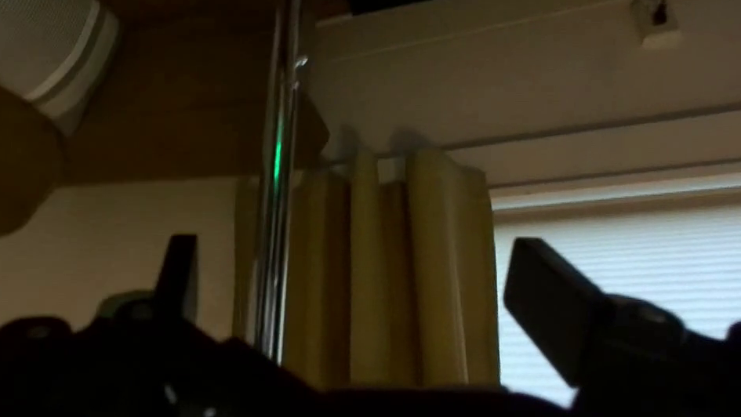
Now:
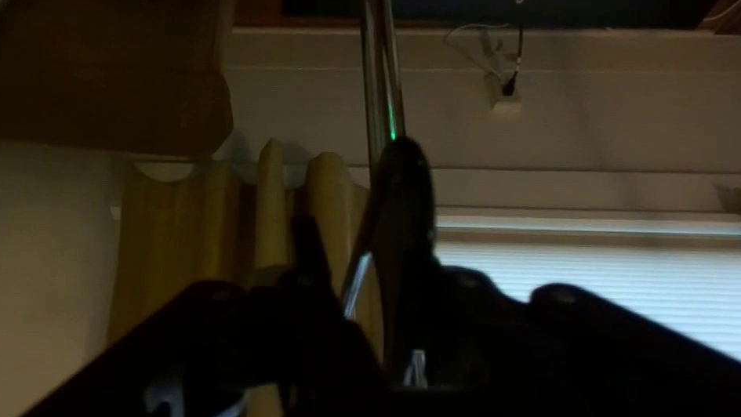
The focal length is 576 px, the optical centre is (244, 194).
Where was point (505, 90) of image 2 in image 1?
[655, 19]
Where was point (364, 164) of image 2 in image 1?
[481, 139]
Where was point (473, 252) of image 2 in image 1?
[616, 227]
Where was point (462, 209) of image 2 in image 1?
[602, 179]
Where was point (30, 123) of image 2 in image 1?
[144, 168]
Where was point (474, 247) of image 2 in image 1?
[617, 220]
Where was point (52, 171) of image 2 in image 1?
[183, 195]
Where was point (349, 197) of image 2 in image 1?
[450, 190]
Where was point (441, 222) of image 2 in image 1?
[574, 195]
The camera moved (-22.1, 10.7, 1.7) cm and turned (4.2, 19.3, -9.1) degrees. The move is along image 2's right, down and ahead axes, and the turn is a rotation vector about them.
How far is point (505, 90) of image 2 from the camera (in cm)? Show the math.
In image 1: (655, 19)
Lens distortion: small
With the camera's turn undone = (655, 19) rotated by (-4.2, -19.3, 9.1) degrees = (423, 129)
Shift in x = 423 − 505 = -82 px
Pixels from centre = 423 − 244 = 179 px
Depth = (focal length × move right − pixels from centre × move ahead) ÷ shift = (576 × (-22.1) − 179 × 1.7) ÷ (-82) = (-12729.6 − 304.3) ÷ (-82) = -13033.9 ÷ (-82) = 158.9 cm
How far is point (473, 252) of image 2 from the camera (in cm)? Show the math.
In image 1: (616, 227)
Lens distortion: small
With the camera's turn undone = (616, 227) rotated by (-4.2, -19.3, 9.1) degrees = (374, 299)
Shift in x = 374 − 473 = -99 px
Pixels from centre = 374 − 244 = 130 px
Depth = (focal length × move right − pixels from centre × move ahead) ÷ shift = (576 × (-22.1) − 130 × 1.7) ÷ (-99) = (-12729.6 − 221) ÷ (-99) = -12950.6 ÷ (-99) = 130.8 cm
